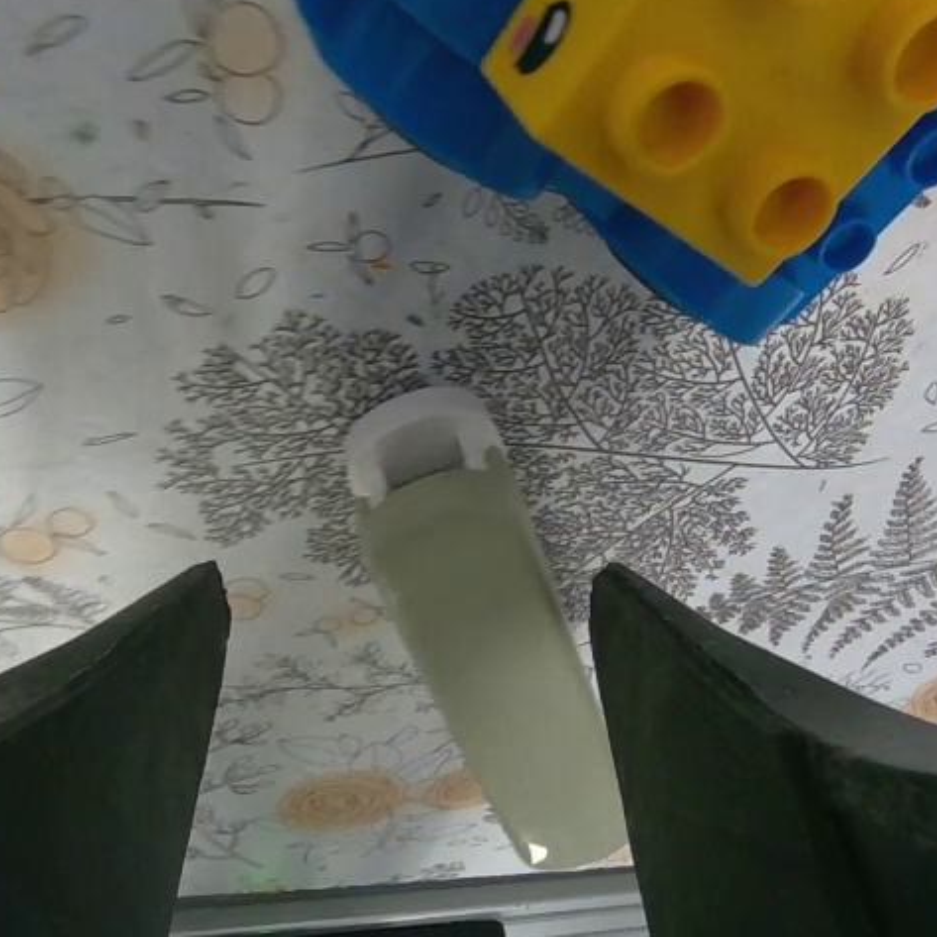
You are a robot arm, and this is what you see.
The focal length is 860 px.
Q: In this wrist-cam shot, is the yellow block near (x=726, y=96) right of the fingers? Answer yes or no.
A: Yes
